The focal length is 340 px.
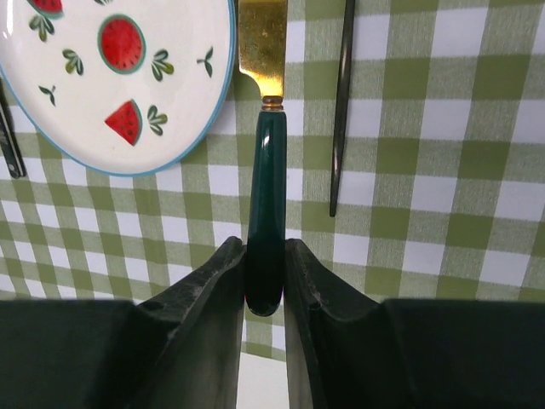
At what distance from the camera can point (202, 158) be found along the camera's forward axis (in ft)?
0.853

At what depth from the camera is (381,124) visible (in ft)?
0.700

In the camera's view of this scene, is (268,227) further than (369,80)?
No

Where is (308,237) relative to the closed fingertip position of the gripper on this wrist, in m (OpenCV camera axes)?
(0.032, 0.008, 0.106)

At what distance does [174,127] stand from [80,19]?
0.105m

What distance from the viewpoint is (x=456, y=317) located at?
3.2 centimetres

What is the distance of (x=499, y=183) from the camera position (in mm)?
204

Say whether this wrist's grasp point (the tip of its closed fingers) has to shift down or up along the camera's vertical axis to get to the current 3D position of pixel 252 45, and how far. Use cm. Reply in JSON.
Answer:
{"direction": "up", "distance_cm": 6.8}

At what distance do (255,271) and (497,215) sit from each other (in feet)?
0.612

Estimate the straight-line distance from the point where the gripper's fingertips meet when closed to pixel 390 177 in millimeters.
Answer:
116

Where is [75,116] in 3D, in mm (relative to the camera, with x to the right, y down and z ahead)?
(-161, -71, 273)

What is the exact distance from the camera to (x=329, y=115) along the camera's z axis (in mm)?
221

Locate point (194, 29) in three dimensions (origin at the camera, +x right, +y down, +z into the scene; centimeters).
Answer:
(-5.0, -11.4, 22.0)

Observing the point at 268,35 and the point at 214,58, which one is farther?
the point at 214,58

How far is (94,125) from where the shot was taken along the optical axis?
0.889 feet

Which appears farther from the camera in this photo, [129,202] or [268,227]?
[129,202]

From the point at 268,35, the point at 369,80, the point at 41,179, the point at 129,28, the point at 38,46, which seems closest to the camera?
the point at 268,35

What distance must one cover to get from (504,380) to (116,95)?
11.18 inches

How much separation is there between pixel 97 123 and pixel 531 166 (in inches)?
12.10

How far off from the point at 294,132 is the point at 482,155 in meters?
0.118

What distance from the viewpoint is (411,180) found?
0.219m

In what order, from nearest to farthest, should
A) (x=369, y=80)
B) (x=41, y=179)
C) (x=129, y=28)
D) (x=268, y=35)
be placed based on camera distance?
(x=268, y=35), (x=369, y=80), (x=129, y=28), (x=41, y=179)

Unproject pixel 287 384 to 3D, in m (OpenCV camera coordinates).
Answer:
(0.003, 0.030, 0.055)

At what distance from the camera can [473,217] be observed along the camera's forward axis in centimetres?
21.5

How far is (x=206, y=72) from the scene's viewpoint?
0.742 feet

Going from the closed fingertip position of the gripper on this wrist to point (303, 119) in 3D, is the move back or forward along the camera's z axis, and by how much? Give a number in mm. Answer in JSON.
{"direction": "forward", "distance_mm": 78}

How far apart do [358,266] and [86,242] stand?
26.4cm
